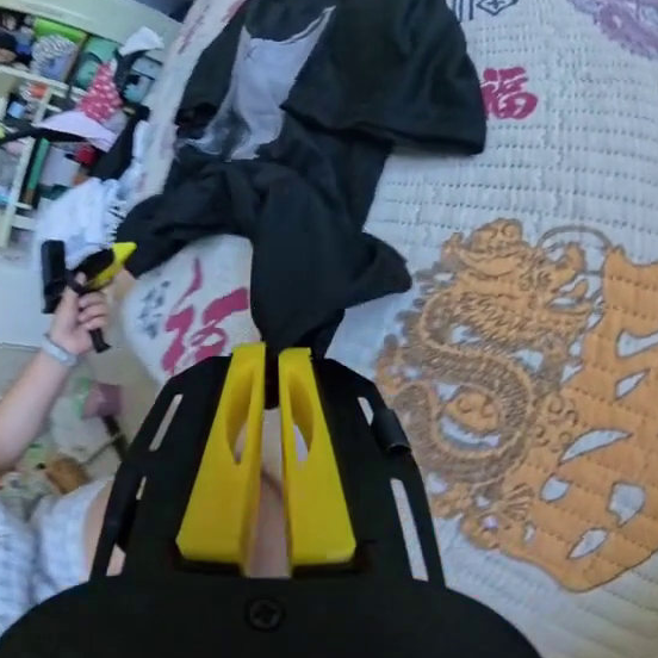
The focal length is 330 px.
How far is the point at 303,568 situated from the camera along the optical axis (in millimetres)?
55

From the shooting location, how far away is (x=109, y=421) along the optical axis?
5.291 feet

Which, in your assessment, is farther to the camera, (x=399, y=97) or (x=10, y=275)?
(x=10, y=275)

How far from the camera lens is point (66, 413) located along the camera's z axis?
153.8cm

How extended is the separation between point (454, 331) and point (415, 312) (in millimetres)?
26

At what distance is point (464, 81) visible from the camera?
6.71 inches

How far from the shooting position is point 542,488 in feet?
0.436

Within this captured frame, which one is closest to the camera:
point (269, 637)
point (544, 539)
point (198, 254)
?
point (269, 637)

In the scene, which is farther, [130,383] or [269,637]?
[130,383]

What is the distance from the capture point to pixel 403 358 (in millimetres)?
193

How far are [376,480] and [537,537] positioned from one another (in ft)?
0.410

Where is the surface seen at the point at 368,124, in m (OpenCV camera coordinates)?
(0.031, -0.136, 0.205)

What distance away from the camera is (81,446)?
1.359 m

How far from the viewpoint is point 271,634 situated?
37 mm

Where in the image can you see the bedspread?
[603,169]

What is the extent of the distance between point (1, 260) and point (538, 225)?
9.825ft

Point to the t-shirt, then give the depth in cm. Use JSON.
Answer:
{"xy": [341, 85], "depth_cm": 22.8}

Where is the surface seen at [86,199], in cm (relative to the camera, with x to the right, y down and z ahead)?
(-51.6, -29.9, 57.8)

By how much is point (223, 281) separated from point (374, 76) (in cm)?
22.1
